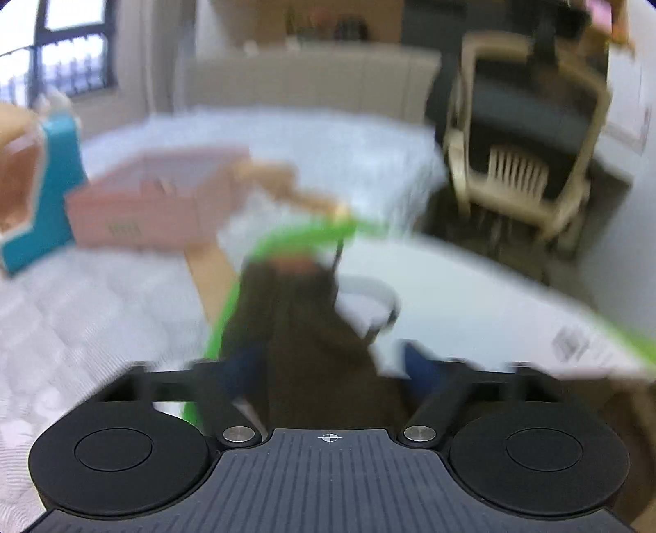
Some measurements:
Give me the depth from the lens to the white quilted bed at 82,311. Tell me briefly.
Looks like 22.9 cm.
